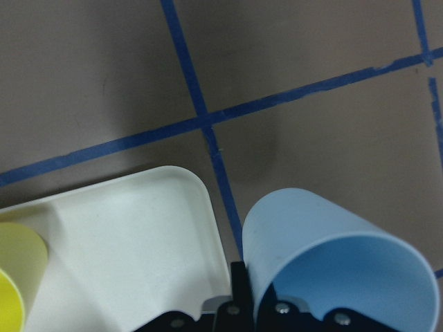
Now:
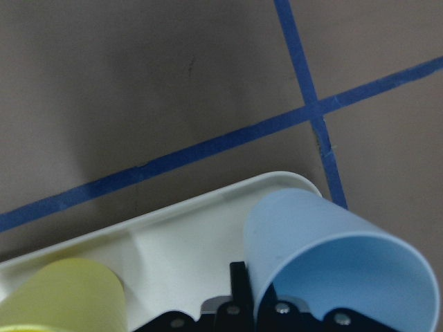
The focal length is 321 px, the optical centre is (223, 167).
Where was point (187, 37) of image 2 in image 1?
[103, 62]
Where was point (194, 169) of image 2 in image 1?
[106, 161]
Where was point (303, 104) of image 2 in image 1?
[195, 115]
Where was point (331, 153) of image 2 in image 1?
[218, 154]
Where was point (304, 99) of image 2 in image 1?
[197, 111]
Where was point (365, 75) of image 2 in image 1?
[247, 95]
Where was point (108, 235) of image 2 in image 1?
[36, 207]
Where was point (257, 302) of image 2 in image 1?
on the gripper
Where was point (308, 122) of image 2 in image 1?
[199, 129]
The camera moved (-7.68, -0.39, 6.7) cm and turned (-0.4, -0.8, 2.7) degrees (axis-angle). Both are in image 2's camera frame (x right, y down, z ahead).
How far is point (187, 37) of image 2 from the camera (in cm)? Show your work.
In image 1: (103, 62)
Lens distortion: small
With the camera's turn undone = (103, 62) rotated by (0.4, 0.8, -2.7) degrees = (103, 66)
Shift in x = 103 - 187 = -84 px
Pixels from centre = 103 - 223 = -120 px
Depth = (focal length × move right - pixels from centre × move ahead) / shift = (321 × (-7.68) - (-120) × 6.7) / (-84) = (-2465.28 - (-804)) / (-84) = -1661.28 / (-84) = 19.8 cm
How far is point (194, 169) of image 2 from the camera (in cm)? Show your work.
In image 1: (106, 161)
Lens distortion: small
With the camera's turn undone = (106, 161) rotated by (0.4, 0.8, -2.7) degrees = (111, 164)
Shift in x = 111 - 194 = -83 px
Pixels from centre = 111 - 223 = -112 px
Depth = (focal length × move right - pixels from centre × move ahead) / shift = (321 × (-7.68) - (-112) × 6.7) / (-83) = (-2465.28 - (-750.4)) / (-83) = -1714.88 / (-83) = 20.7 cm
